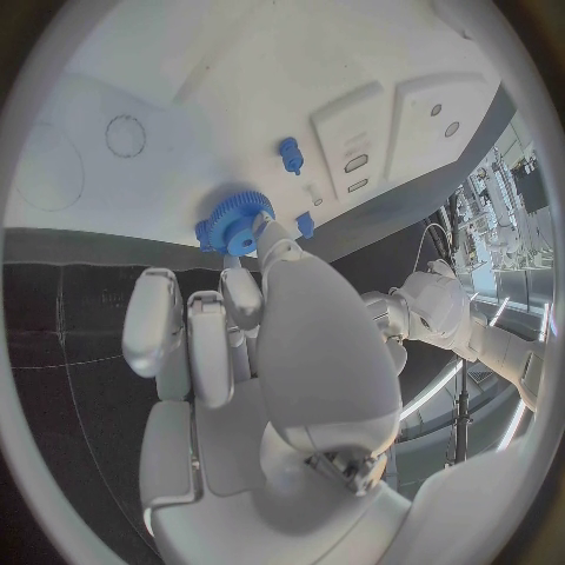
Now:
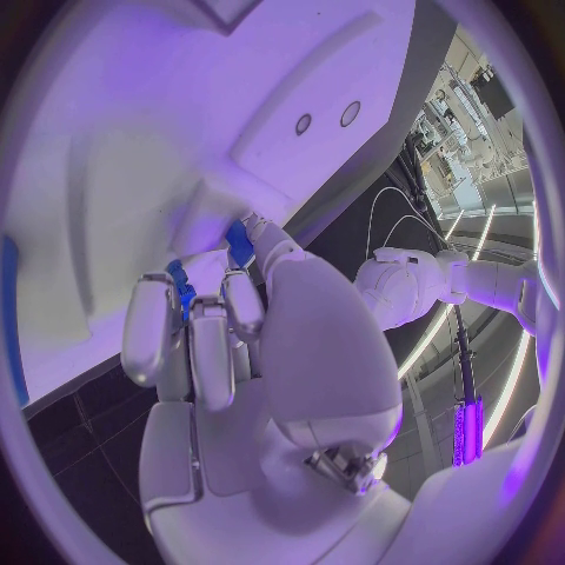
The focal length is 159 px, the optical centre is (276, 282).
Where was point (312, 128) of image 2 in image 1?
[434, 119]
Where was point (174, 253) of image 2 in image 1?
[305, 128]
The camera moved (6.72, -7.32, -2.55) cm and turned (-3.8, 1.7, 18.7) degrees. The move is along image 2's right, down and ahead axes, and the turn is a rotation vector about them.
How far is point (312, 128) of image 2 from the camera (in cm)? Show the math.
In image 1: (434, 119)
Lens distortion: too large to triangulate
Depth ≈ 8.6 cm
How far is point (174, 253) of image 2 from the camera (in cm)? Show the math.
In image 1: (305, 128)
Lens distortion: too large to triangulate
Depth ≈ 10.8 cm
